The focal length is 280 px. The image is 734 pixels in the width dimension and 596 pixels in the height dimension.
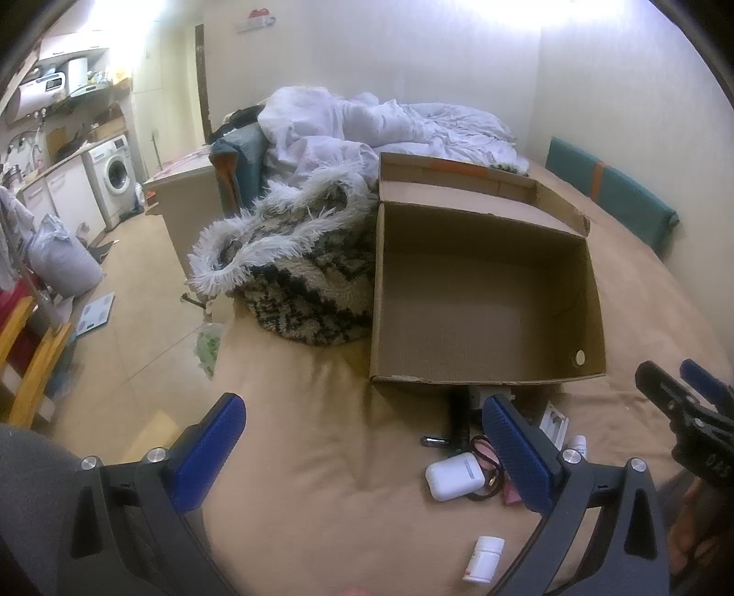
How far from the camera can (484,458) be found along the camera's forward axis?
237mm

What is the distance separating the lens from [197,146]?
2740mm

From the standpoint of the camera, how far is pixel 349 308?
0.345m

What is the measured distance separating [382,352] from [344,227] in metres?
0.167

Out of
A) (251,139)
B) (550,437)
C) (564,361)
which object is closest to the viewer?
(550,437)

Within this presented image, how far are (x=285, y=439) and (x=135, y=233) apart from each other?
2367mm

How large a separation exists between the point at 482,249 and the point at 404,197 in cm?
13.1

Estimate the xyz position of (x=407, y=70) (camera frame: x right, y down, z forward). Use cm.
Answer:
(25.7, -142.5, 120.3)

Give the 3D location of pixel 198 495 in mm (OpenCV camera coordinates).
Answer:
(-50, 56, 61)

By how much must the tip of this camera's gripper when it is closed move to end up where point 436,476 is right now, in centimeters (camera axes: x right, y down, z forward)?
(7.0, 12.1, 9.8)

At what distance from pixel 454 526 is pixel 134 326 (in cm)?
138.7

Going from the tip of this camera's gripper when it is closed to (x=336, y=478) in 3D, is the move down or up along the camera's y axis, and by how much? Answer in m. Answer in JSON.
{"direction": "down", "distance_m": 0.128}

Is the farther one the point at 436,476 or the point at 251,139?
the point at 251,139

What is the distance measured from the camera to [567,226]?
32.2 centimetres

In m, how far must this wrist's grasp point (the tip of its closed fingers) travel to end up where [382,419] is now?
0.180

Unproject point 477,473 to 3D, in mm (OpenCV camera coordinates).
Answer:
(109, 156, 224)

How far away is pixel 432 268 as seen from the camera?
38.5 cm

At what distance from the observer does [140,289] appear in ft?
3.822

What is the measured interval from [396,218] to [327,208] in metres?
0.106

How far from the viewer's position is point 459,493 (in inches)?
8.52

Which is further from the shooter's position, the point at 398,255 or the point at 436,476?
the point at 398,255

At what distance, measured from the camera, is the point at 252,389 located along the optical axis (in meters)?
0.311

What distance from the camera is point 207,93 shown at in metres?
1.138

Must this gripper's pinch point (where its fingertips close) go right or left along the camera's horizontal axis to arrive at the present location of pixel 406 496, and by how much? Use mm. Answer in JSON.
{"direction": "right", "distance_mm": 41}

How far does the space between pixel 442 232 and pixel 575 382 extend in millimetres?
289

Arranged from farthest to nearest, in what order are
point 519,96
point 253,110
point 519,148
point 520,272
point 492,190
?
point 519,148
point 519,96
point 253,110
point 492,190
point 520,272

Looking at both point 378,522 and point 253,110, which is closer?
point 378,522
